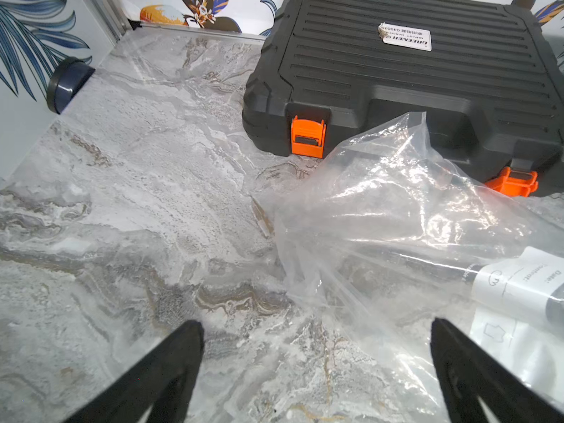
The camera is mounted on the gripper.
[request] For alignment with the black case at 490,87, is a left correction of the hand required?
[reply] No
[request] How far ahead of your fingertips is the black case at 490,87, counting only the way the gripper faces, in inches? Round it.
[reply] About 9 in
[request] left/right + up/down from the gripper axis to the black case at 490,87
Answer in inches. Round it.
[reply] Right: 8 in and up: 3 in
